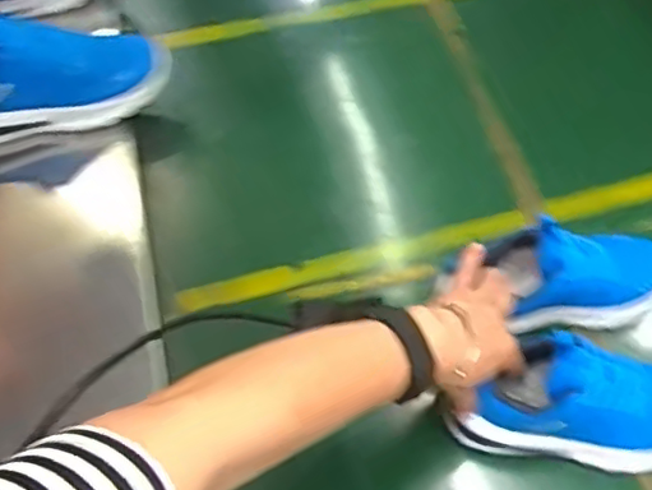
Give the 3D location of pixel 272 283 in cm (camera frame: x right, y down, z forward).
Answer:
(-5.0, 3.8, 70.7)

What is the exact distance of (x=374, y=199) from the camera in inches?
31.23

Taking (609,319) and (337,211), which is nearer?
(609,319)

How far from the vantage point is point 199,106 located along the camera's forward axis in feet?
2.757

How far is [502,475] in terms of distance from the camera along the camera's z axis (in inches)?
23.16

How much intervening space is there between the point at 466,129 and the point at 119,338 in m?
0.422

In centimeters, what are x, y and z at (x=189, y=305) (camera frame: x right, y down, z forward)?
(-12.7, 5.8, 70.3)

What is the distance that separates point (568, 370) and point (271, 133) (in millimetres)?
450

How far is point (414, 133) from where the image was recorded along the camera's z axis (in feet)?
2.667

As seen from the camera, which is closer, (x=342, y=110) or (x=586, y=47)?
(x=342, y=110)

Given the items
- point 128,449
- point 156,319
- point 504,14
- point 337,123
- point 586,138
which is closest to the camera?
point 128,449

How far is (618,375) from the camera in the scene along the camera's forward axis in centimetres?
53.2

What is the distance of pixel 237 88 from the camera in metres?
0.854

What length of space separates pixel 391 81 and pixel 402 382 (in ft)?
1.612

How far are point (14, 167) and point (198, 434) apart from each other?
0.555 metres

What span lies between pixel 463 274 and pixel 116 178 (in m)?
0.385

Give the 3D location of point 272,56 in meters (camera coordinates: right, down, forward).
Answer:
(-0.059, -0.215, 0.868)

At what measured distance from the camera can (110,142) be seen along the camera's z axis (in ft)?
2.608

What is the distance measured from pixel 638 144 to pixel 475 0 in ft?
1.149

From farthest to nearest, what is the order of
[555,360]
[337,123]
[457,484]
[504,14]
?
1. [504,14]
2. [337,123]
3. [457,484]
4. [555,360]

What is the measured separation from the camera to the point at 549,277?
581mm

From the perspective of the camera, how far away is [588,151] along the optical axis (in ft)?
3.597

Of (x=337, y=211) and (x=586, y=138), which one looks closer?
(x=337, y=211)
